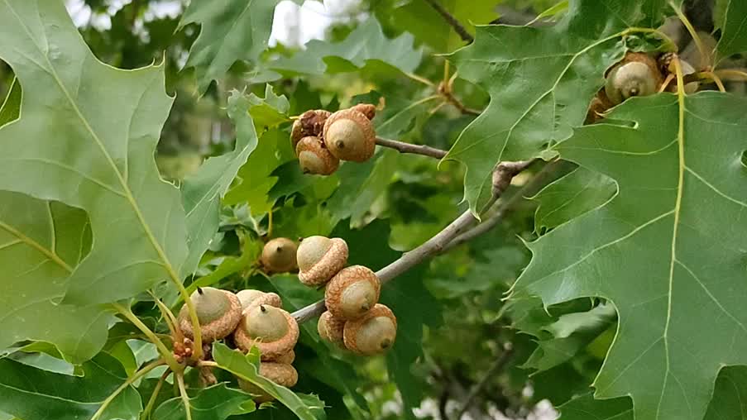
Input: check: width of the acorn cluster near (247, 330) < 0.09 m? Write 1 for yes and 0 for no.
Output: 1
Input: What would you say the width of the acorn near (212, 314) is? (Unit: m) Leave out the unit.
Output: 0.019
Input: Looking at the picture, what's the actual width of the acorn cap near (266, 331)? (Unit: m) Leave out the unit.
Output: 0.019
